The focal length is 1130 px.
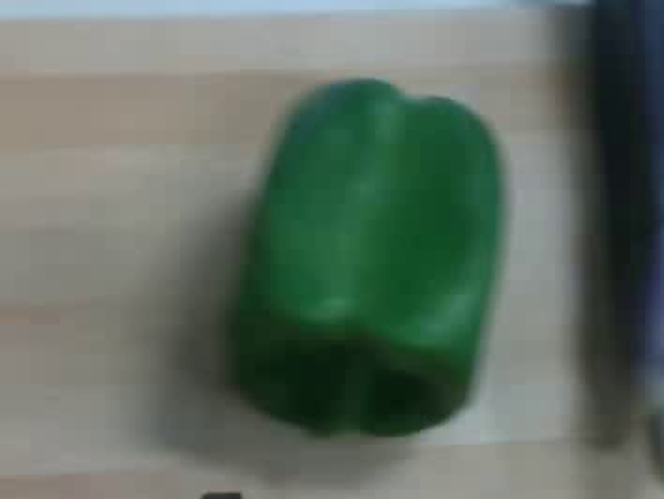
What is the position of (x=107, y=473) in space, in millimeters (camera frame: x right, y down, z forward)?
(-59, 59, 296)

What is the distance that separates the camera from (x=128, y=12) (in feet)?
1.22

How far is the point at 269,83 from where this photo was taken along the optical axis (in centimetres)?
34.9

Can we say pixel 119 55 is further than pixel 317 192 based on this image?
Yes

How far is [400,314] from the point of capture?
0.871 ft

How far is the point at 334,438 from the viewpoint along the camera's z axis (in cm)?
30.7

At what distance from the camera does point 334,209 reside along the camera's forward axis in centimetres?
27.3

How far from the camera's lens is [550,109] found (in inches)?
14.03

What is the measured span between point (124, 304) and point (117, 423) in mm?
34

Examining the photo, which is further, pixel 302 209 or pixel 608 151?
pixel 608 151

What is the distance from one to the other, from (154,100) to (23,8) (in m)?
0.06

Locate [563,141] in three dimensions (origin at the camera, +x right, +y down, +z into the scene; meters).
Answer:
(0.071, -0.033, 0.353)

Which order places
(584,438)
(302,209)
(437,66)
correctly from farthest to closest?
(437,66), (584,438), (302,209)

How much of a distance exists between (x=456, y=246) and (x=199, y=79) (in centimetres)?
11.2

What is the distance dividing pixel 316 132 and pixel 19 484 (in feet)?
0.39

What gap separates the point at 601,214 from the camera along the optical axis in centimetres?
34.4

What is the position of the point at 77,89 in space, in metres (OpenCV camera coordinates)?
(-0.075, -0.048, 0.340)

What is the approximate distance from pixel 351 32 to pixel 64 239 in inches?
4.37

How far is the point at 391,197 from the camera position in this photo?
27.8 centimetres

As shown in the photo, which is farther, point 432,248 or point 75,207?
point 75,207

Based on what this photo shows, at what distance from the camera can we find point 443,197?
0.28 m

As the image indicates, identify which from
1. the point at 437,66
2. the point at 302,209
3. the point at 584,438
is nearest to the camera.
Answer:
the point at 302,209

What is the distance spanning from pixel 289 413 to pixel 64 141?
4.18 inches
